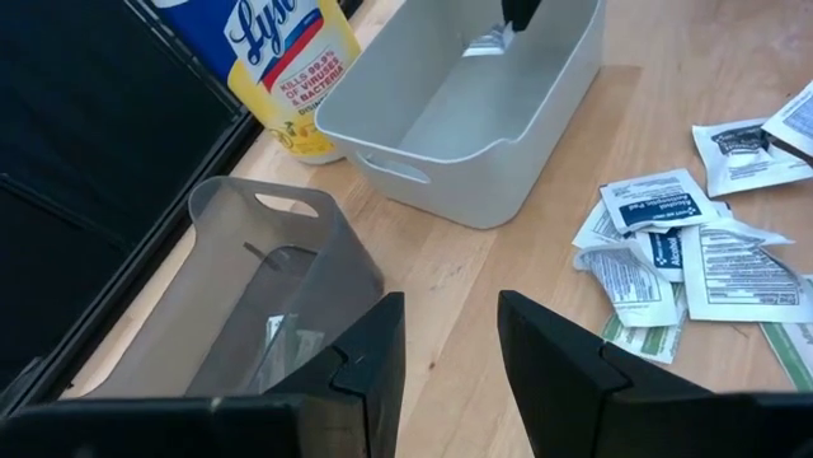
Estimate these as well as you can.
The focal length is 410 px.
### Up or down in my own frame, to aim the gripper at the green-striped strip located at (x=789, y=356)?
down

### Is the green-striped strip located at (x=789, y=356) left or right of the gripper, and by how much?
right 15.8 centimetres

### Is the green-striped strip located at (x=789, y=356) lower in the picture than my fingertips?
yep

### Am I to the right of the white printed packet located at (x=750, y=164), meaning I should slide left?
nope

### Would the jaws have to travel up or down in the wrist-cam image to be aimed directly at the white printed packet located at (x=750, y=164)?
up

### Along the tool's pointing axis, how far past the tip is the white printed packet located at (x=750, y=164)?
12.6 centimetres

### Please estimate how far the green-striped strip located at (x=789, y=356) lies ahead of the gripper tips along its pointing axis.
5.5 centimetres

